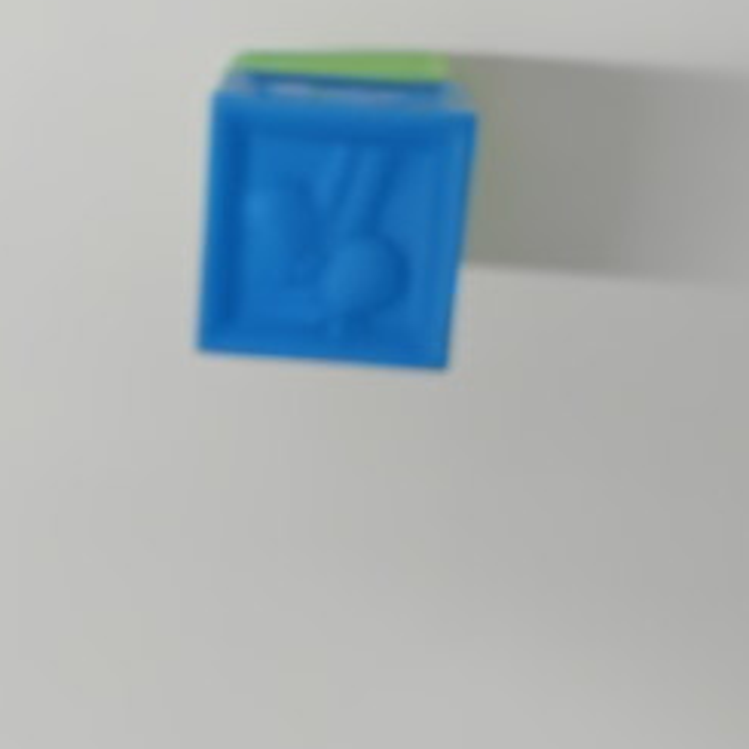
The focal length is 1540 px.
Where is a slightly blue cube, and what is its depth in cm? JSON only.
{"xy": [337, 203], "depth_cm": 31.4}
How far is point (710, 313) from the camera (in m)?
0.422
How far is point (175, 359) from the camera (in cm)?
42.7
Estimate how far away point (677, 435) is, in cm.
43.2
